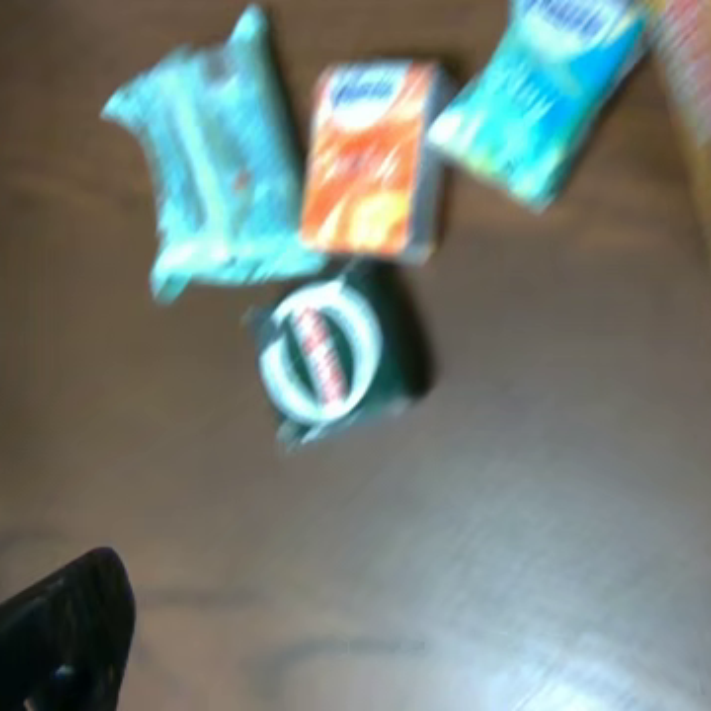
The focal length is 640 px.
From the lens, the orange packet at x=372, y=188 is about 9.8 in away.
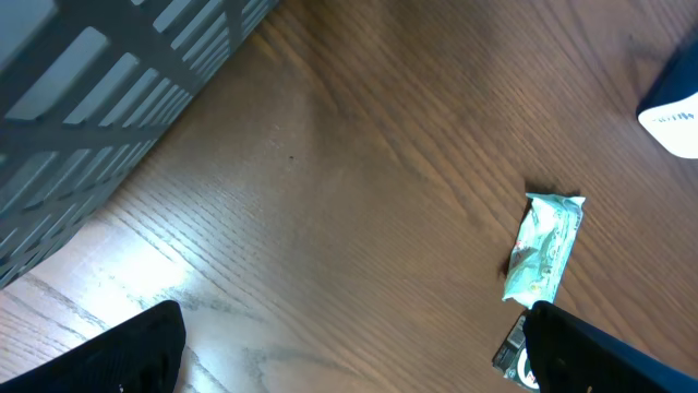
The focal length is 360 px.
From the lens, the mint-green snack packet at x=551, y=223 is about 13.1 in away.
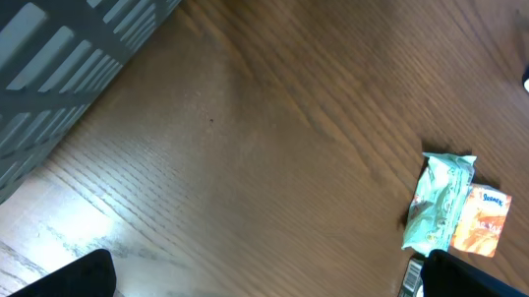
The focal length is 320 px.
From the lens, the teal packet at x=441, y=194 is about 13.0 in away.
